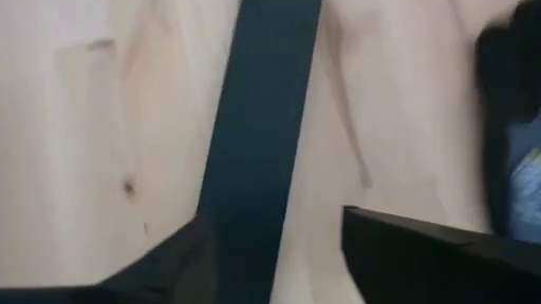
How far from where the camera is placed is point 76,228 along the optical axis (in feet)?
0.64

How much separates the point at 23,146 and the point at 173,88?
0.10 metres

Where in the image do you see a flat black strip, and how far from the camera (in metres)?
[266,107], 0.209 metres

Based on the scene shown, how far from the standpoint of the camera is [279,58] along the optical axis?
0.21 metres

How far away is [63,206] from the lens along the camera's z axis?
0.646ft

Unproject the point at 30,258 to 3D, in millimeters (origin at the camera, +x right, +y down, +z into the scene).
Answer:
(-143, 63, 191)

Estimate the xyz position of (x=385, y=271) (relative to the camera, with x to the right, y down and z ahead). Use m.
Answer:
(0.026, 0.028, 0.080)

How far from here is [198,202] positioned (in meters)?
0.20

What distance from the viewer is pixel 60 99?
0.678ft

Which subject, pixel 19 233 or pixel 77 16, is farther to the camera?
pixel 77 16

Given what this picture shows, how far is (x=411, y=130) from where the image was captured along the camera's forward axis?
8.40 inches

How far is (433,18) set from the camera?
0.23m

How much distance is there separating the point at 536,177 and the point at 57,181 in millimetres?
278

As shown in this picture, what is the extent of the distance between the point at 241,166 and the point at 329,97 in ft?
0.22

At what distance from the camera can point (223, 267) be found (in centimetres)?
19.2

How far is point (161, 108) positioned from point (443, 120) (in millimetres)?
172

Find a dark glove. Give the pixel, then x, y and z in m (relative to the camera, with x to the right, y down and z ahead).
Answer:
(493, 96), at (0.130, -0.032, 0.210)
